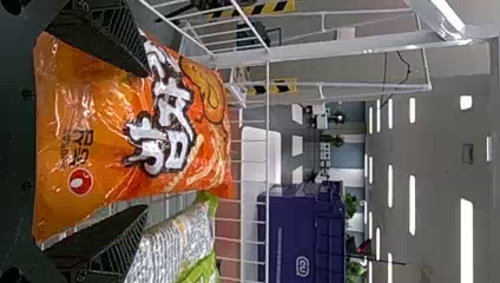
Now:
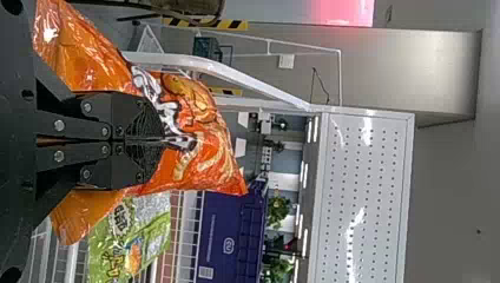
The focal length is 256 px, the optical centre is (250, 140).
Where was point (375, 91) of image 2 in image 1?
[473, 53]
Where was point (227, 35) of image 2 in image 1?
[273, 17]
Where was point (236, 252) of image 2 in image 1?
[313, 275]
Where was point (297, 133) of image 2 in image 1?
[356, 125]
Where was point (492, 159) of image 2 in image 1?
out of view
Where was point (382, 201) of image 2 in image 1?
out of view
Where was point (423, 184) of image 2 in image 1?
out of view
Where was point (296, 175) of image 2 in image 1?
[359, 169]
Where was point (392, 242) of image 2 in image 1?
out of view
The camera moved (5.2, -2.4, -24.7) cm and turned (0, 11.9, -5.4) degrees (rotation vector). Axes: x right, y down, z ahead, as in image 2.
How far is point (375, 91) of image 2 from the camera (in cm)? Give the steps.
In image 1: (473, 53)
Lens distortion: small
Without the rotation = (473, 53) rotated by (0, -11.9, 5.4) degrees = (399, 81)
Disparity in x = 399 − 375 = 24 px
Pixels from centre = 399 − 250 = 149 px
Depth = (focal length × move right − pixels from centre × move ahead) ÷ disparity = (256 × 5.2 − 149 × (-24.7)) ÷ 24 = (1331.2 − (-3680.3)) ÷ 24 = 5011.5 ÷ 24 = 208.8 cm
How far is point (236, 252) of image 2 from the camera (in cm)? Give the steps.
In image 1: (313, 275)
Lens distortion: small
Without the rotation = (313, 275) rotated by (0, -11.9, 5.4) degrees = (246, 275)
Disparity in y = 275 − 252 = 23 px
Pixels from centre = 275 − 140 = 135 px
Depth = (focal length × move down − pixels from centre × move ahead) ÷ disparity = (256 × (-2.4) − 135 × (-24.7)) ÷ 23 = (-614.4 − (-3334.5)) ÷ 23 = 2720.1 ÷ 23 = 118.3 cm
